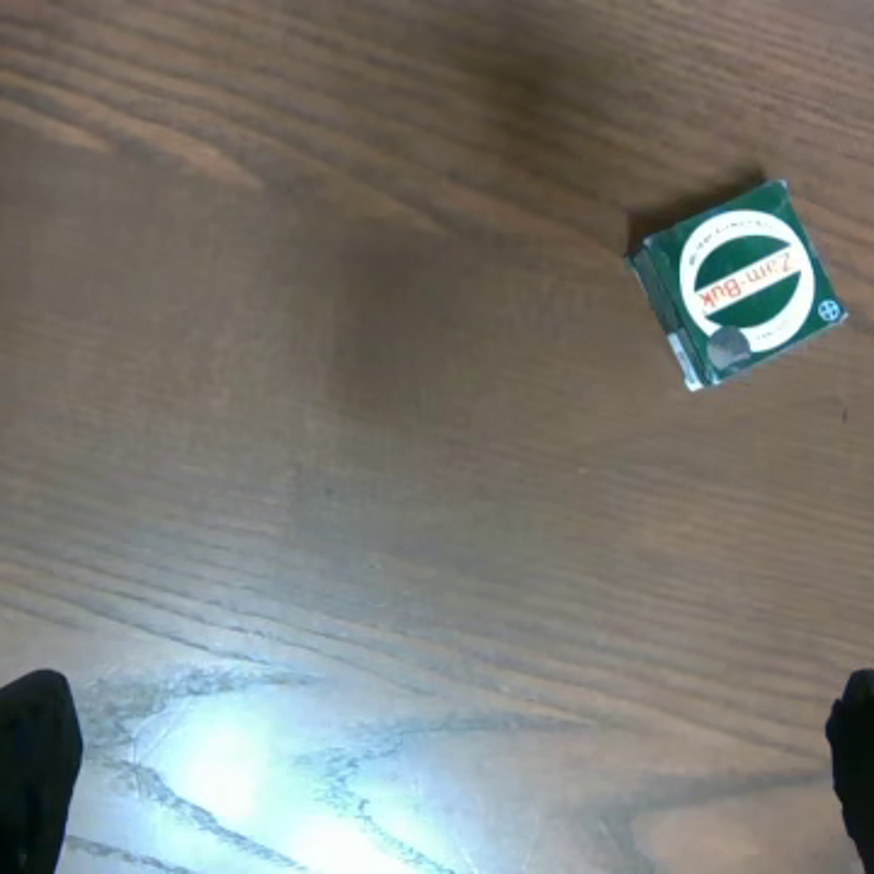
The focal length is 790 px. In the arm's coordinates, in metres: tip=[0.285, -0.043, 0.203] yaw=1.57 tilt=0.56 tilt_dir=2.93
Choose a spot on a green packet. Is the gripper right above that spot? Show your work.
Green packet: pixel (729, 270)
Where the gripper would land: (372, 575)
Error right in the picture ≈ 0.135 m
Error up in the picture ≈ 0.119 m
Picture right, in the arm's axes = (cos(yaw), sin(yaw)) = (cos(1.57), sin(1.57)) = (0.001, 1.000)
Picture up, in the arm's axes = (-sin(yaw), cos(yaw)) = (-1.000, 0.001)
Move = error right × picture right + error up × picture up = 0.135 × (0.001, 1.000) + 0.119 × (-1.000, 0.001) = (-0.119, 0.135) m
New position = tip + move = (0.285, -0.043) + (-0.119, 0.135) = (0.166, 0.092) m
Length of the move = √((-0.119)² + 0.135²) = 0.180 m
Lined up (within 0.02 m)? 0.180 ≥ 0.02, so no
